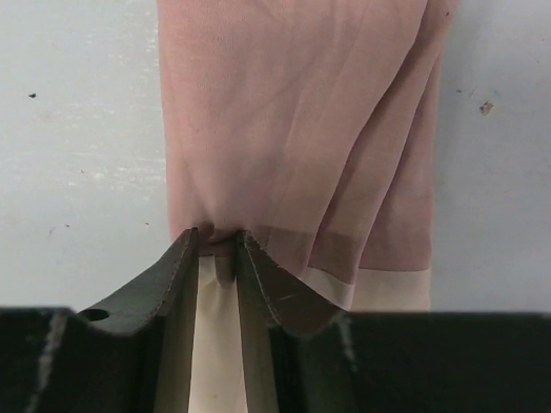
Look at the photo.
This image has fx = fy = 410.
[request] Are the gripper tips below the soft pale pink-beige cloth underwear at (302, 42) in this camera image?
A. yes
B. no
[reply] A
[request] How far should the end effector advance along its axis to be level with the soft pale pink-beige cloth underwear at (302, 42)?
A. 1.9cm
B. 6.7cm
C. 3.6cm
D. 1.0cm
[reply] C
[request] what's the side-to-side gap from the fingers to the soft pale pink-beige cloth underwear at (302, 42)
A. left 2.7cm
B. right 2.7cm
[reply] B
